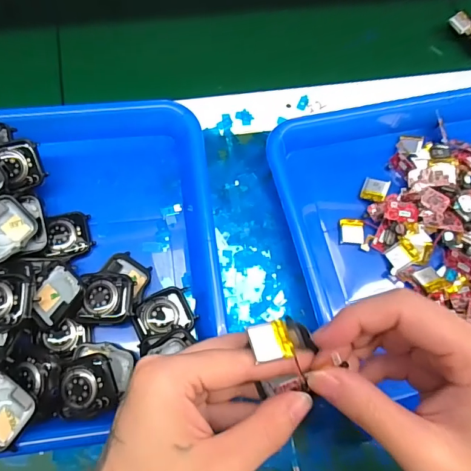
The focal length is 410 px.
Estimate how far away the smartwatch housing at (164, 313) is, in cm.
30.1
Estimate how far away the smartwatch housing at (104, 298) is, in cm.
29.7
